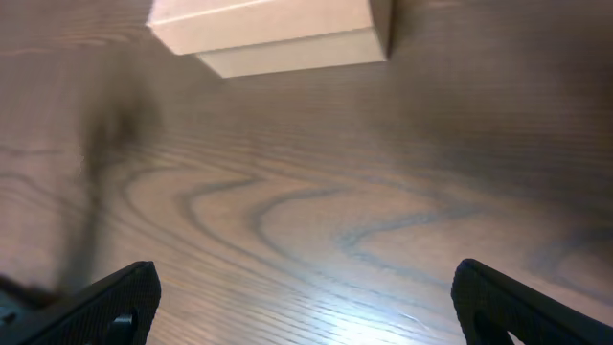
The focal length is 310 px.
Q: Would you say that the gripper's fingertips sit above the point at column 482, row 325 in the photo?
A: yes
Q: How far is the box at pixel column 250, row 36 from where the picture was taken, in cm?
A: 26.4 centimeters
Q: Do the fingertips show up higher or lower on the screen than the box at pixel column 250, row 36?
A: lower
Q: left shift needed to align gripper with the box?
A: yes
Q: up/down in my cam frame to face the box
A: up
